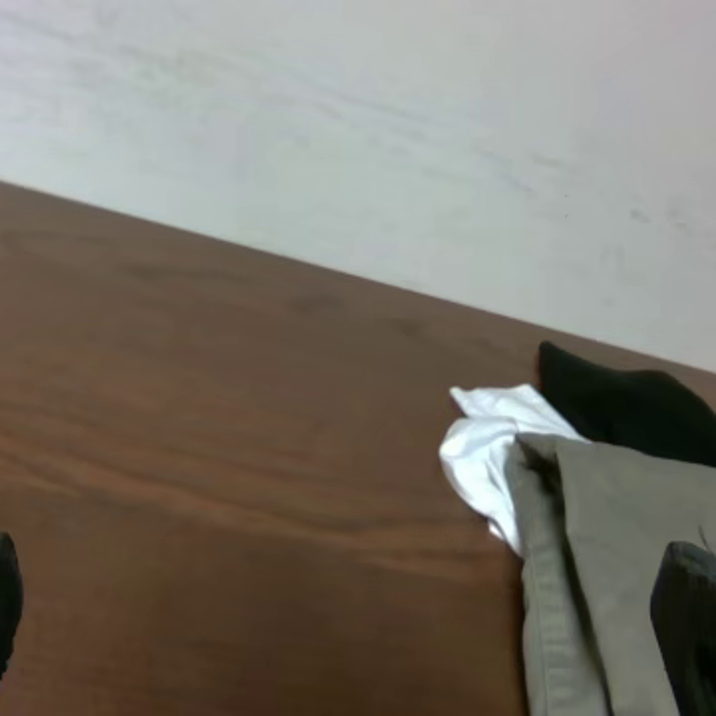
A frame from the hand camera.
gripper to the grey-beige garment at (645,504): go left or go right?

right

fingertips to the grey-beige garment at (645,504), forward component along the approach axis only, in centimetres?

19.8

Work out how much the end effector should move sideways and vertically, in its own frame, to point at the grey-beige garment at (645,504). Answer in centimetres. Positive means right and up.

[15.7, -13.5]

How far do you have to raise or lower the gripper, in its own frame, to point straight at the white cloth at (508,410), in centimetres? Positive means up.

-15.9

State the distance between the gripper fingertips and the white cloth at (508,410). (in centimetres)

39.2

